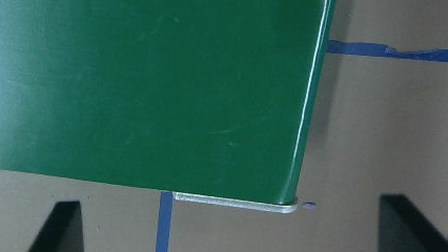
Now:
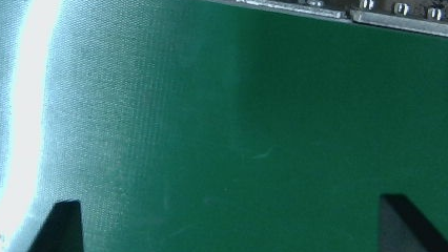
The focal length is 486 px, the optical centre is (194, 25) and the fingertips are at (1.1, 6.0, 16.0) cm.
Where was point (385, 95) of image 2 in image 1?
[235, 8]
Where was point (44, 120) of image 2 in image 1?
out of view
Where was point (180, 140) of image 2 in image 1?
[79, 48]
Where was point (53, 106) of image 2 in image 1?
out of view
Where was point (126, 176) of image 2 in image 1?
[34, 78]
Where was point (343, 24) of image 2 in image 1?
out of view
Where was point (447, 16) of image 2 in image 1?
out of view
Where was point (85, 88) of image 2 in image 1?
out of view
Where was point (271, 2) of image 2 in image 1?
out of view
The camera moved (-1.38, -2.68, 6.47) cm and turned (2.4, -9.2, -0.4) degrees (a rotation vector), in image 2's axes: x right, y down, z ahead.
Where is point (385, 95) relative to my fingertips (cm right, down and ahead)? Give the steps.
Same point in image 1: (235, 8)
Lens distortion: small
Without the rotation = (235, 8) rotated by (-2.4, 9.2, 0.4) degrees = (315, 29)
Parallax in x = 315 - 385 = -70 px
Pixels from centre = 315 - 194 = 121 px
Depth = (focal length × move right - pixels from centre × move ahead) / parallax = (486 × (-1.38) - 121 × 6.47) / (-70) = (-670.68 - 782.87) / (-70) = -1453.55 / (-70) = 20.8 cm
Right of the camera = (x - centre x) × depth / focal length = (385 - 194) × 20.8 / 486 = 8.2 cm
Down from the camera = (y - centre y) × depth / focal length = (95 - 25) × 20.8 / 486 = 3.0 cm
Offset = (right, down, depth) - fingertips = (8.2, 3.0, 20.8) - (1.1, 6.0, 16.0) = (7.1, -3.0, 4.8) cm
If I closed now, would that point be between the fingertips? no
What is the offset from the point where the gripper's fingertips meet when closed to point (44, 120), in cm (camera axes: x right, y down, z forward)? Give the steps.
Same point in image 1: out of view, so can't triangulate
Estimated depth ≈ 22.8 cm
Right of the camera = (x - centre x) × depth / focal length = (44 - 194) × 22.8 / 486 = -7.0 cm
Down from the camera = (y - centre y) × depth / focal length = (120 - 25) × 22.8 / 486 = 4.5 cm
Offset = (right, down, depth) - fingertips = (-7.0, 4.5, 22.8) - (1.1, 6.0, 16.0) = (-8.1, -1.5, 6.8) cm
If I closed now, would that point be between the fingertips? no
